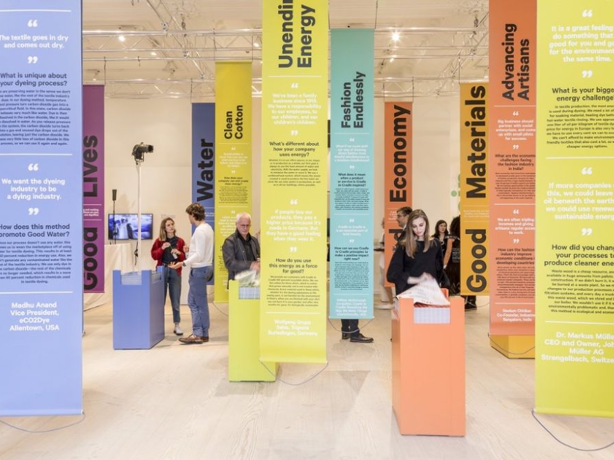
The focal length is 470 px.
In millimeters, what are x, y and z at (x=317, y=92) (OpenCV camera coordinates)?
(81, -1037, 3523)

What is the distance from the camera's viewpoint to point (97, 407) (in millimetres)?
3651

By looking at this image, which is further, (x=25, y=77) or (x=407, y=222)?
(x=407, y=222)

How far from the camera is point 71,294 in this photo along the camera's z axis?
9.36 feet

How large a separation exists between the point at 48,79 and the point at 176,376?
2.79 meters

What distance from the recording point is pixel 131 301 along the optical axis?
543cm

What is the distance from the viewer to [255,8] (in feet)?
24.4

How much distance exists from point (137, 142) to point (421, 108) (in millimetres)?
6361

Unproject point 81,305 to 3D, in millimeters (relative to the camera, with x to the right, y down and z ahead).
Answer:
(-1361, 457, 2839)

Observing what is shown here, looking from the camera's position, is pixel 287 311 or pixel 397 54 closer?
pixel 287 311

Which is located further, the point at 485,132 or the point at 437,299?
the point at 485,132

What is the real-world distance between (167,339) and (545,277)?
4.55 m

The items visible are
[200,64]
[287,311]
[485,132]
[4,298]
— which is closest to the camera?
[4,298]

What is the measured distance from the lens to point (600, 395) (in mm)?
2978

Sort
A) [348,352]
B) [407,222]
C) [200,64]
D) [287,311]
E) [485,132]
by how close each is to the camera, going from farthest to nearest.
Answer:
[200,64] > [485,132] > [348,352] > [407,222] > [287,311]

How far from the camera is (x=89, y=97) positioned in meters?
6.55

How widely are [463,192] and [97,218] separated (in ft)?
16.2

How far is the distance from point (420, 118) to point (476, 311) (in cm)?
462

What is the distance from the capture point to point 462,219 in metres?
6.19

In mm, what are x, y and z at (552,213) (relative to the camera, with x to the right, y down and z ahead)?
(1578, -105, 3006)

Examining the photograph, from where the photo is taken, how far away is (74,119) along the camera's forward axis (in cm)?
286

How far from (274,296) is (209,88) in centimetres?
833

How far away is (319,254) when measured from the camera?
3507mm
